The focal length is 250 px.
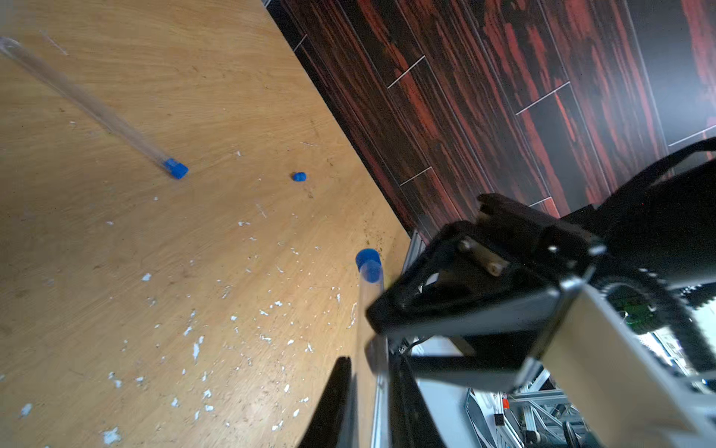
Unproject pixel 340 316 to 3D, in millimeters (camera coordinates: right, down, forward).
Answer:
(-44, 142, 428)

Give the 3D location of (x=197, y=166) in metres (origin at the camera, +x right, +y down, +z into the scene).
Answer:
(-0.218, -0.072, 0.322)

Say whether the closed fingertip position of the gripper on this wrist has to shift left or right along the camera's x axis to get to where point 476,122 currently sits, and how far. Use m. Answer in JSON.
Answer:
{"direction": "right", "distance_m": 0.271}

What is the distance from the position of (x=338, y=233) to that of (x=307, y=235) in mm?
83

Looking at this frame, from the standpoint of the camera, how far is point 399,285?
0.138m

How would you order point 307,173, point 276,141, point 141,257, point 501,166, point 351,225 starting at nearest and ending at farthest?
point 141,257 → point 276,141 → point 307,173 → point 351,225 → point 501,166

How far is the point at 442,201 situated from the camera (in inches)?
29.20

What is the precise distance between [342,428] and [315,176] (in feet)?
1.598

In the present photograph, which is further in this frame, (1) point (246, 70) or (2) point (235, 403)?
(1) point (246, 70)

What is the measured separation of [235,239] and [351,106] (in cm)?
50.8

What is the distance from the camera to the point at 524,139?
60.9 cm

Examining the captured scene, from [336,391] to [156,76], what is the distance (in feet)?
1.392

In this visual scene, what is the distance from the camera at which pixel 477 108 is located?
2.000 ft

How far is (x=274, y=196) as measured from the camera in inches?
16.03

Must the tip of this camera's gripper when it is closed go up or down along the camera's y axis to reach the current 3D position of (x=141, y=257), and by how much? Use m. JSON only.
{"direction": "up", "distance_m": 0.023}

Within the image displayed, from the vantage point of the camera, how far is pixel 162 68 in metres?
0.333

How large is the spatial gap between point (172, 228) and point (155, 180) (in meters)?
0.054

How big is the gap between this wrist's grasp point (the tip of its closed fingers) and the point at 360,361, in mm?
16

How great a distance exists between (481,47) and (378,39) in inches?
9.29

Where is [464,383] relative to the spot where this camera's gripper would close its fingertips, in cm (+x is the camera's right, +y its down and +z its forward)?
(4.5, 1.7, 2.0)

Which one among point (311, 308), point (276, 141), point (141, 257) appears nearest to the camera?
point (141, 257)

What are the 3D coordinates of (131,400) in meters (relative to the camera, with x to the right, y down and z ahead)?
(-0.192, 0.131, 0.204)

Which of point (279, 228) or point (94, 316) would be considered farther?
point (279, 228)

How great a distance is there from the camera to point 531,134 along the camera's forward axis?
0.600m

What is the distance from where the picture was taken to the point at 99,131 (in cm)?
25.3

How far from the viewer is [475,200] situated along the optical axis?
2.332 ft

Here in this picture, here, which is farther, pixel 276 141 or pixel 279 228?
pixel 276 141
